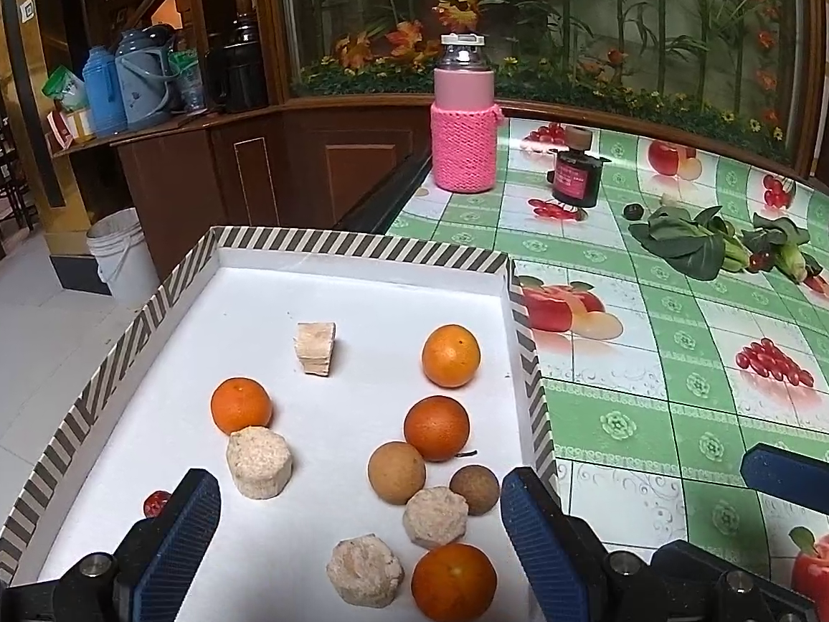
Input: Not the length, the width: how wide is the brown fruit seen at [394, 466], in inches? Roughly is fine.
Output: Somewhere near 1 in.
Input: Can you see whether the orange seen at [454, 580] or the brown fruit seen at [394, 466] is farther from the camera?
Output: The farther one is the brown fruit.
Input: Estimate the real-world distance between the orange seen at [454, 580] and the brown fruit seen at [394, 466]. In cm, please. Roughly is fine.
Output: It's about 6 cm.
